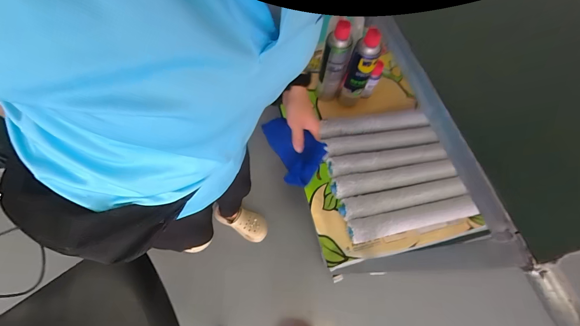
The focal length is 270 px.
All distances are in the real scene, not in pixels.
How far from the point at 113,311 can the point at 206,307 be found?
0.56 meters

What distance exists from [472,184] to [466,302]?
2.079 ft

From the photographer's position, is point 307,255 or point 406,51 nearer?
point 406,51

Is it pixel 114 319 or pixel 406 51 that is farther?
pixel 114 319

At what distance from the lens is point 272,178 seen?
139.4 centimetres

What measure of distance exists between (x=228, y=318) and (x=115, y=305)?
23.23 inches

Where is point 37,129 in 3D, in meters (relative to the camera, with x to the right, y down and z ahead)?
(-0.232, -0.031, 0.245)

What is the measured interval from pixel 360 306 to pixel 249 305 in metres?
0.48

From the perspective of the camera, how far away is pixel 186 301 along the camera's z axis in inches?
45.22

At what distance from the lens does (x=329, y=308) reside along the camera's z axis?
1.09 meters

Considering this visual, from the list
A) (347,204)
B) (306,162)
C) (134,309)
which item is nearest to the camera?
(306,162)

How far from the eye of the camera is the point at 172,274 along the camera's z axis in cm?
118.6

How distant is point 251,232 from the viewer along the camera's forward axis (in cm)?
108.3

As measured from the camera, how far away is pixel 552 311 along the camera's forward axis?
0.692 feet

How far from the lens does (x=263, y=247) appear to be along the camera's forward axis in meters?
1.30

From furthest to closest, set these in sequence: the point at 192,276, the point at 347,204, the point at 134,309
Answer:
1. the point at 192,276
2. the point at 134,309
3. the point at 347,204

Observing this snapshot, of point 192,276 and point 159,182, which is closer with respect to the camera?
point 159,182

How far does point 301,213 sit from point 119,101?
121.3 centimetres

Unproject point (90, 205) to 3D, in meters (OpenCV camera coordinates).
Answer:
(-0.244, 0.052, 0.325)

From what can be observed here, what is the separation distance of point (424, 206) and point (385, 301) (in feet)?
1.67

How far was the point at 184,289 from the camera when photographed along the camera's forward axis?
1.18m

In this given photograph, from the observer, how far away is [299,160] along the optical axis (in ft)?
1.63

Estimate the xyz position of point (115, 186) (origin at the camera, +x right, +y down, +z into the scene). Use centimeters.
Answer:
(-19.6, 2.7, 29.9)
